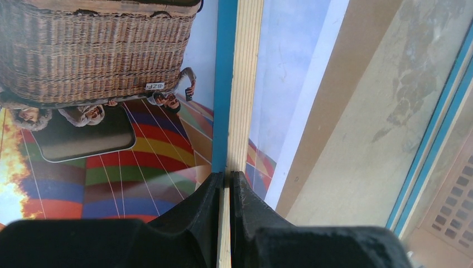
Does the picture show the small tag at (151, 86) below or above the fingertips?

above

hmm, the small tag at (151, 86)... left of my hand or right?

left

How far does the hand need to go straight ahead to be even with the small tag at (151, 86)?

22 millimetres

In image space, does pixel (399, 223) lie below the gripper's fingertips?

yes

